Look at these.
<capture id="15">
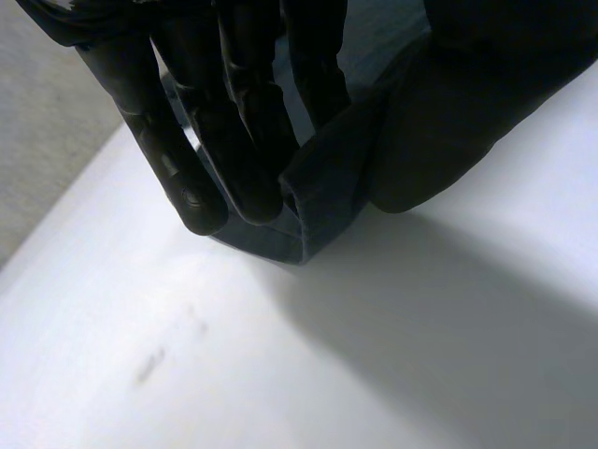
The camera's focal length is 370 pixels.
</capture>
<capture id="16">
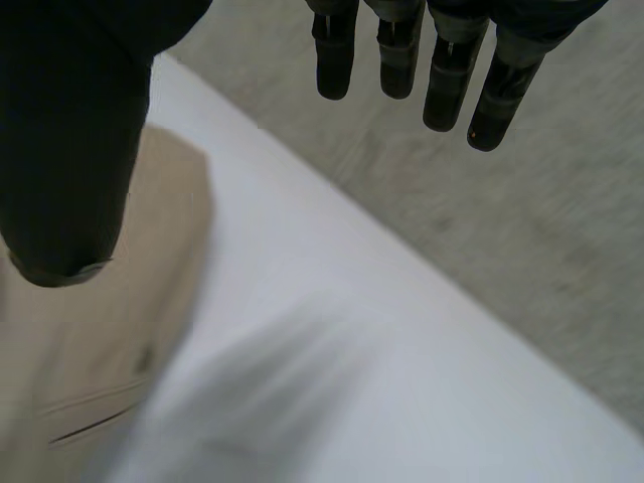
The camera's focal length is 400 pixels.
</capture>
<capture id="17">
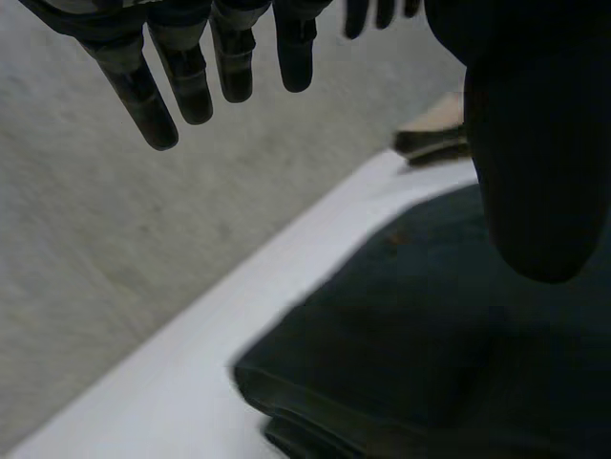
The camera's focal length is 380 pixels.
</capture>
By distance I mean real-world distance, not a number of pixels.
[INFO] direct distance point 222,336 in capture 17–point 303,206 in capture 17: 40.1 centimeters
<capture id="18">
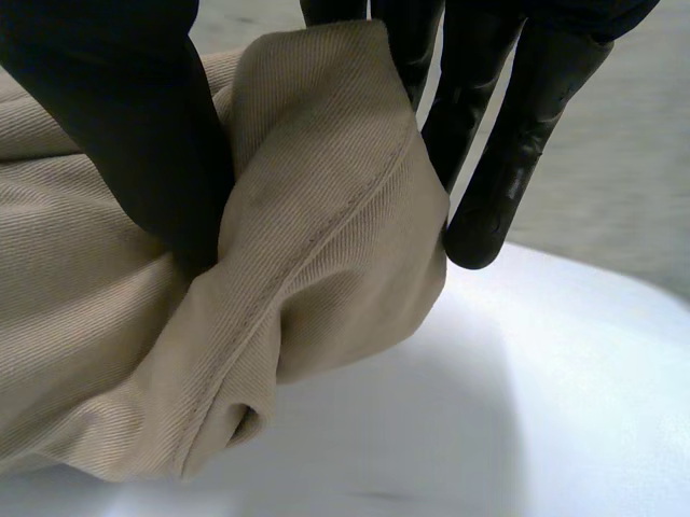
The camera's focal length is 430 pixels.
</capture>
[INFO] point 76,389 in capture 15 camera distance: 27.5 centimeters
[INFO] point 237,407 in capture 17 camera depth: 30.6 centimeters
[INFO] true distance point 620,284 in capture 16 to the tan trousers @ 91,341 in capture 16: 65.8 centimeters
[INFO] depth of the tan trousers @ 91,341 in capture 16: 27.1 centimeters
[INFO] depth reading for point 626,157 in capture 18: 42.5 centimeters
